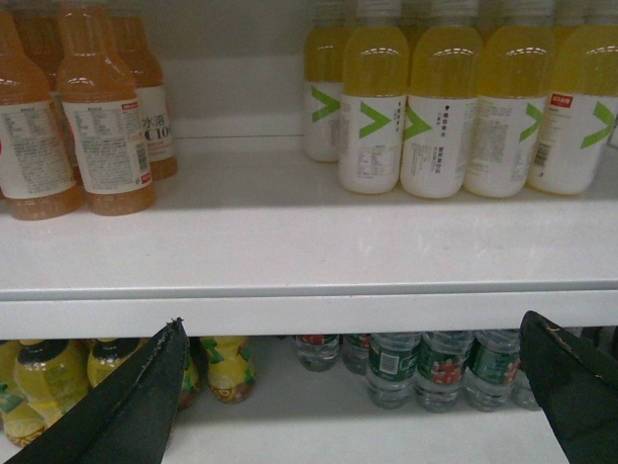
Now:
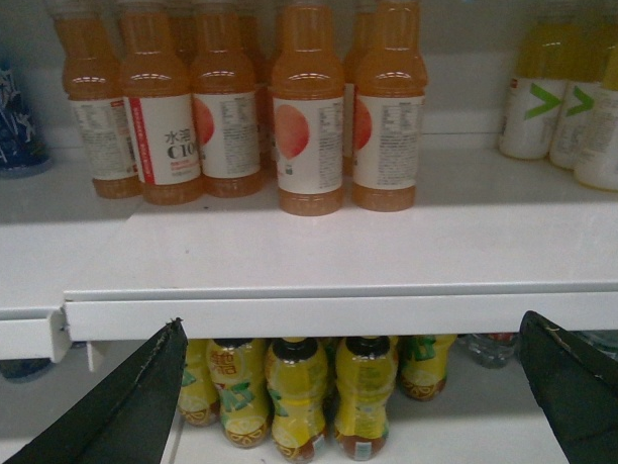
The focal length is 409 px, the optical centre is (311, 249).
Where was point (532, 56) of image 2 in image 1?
[309, 58]
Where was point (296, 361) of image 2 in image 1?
[34, 364]
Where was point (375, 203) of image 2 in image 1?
[99, 208]
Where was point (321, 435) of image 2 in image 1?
hidden
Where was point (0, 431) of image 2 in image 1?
out of view
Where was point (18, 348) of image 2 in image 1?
out of view
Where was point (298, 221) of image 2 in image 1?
[13, 226]
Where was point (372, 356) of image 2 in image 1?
[110, 359]
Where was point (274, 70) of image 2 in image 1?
out of view
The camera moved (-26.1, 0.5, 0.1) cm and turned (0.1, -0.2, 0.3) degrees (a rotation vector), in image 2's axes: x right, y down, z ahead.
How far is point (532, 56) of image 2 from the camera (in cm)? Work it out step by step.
Match in image 1: (309, 58)
Lens distortion: small
Corrected for the turn = (309, 58) rotated by (-0.1, 0.2, -0.3) degrees = (309, 59)
Parallax in x = 309 - 532 = -223 px
Pixels from centre = 309 - 311 = -2 px
Depth = (focal length × move right - pixels from centre × move ahead) / parallax = (409 × (-26.1) - (-2) × 0.1) / (-223) = (-10674.9 - (-0.2)) / (-223) = -10674.7 / (-223) = 47.9 cm
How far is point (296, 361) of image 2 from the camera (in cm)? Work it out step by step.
Match in image 1: (34, 364)
Lens distortion: small
Corrected for the turn = (34, 364) rotated by (-0.1, 0.2, -0.3) degrees = (37, 366)
Parallax in x = 37 - 296 = -259 px
Pixels from centre = 37 - 311 = -274 px
Depth = (focal length × move right - pixels from centre × move ahead) / parallax = (409 × (-26.1) - (-274) × 0.1) / (-259) = (-10674.9 - (-27.4)) / (-259) = -10647.5 / (-259) = 41.1 cm
